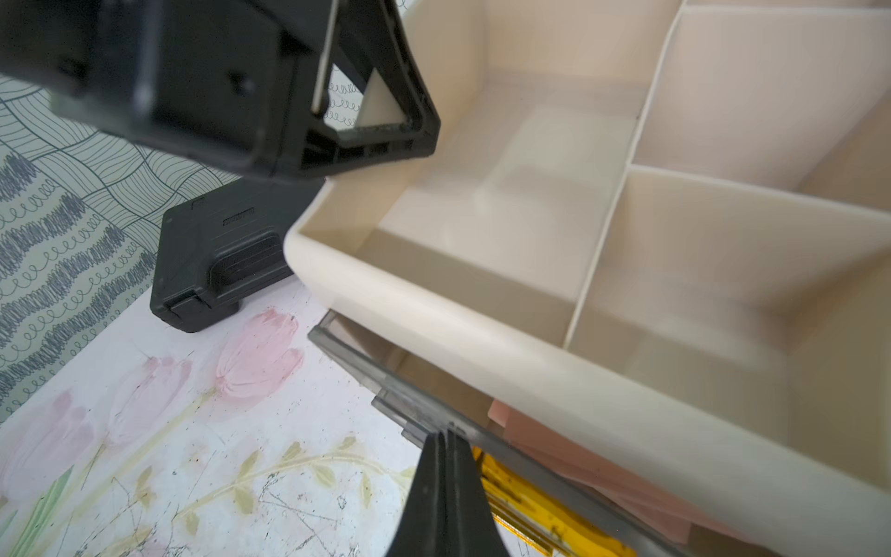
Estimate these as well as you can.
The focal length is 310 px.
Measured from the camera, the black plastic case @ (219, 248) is 39.3 centimeters away.
